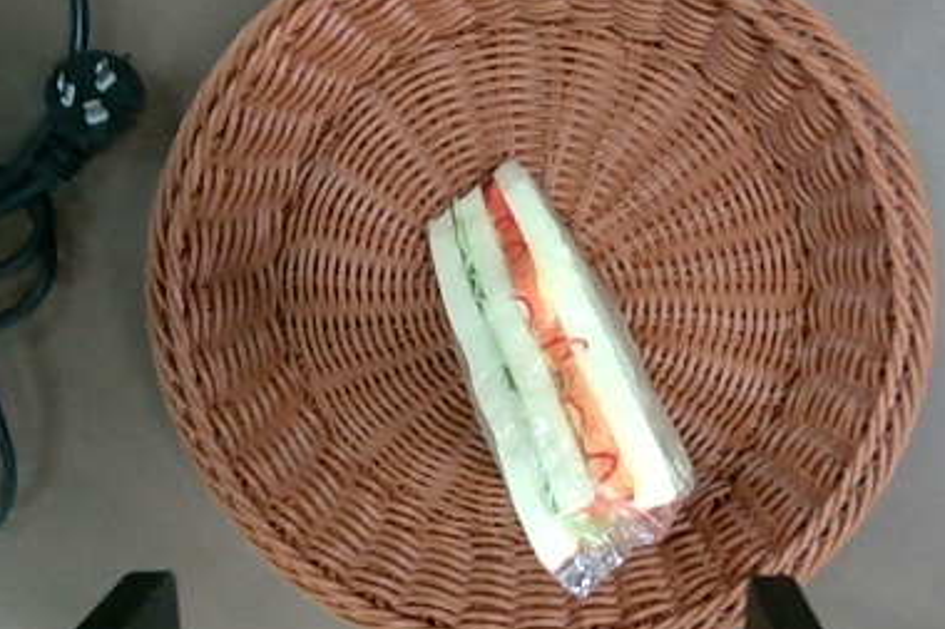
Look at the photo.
The TCP reaches the basket near column 314, row 297 after a tool-frame translation of 8.1cm to the left, 0.6cm up and 24.6cm forward.
Counting only the direction the gripper points, the sandwich near column 548, row 371 is ahead of the jaw tips by 15.6cm.
To line up with the sandwich near column 548, row 371, the gripper must shift right.
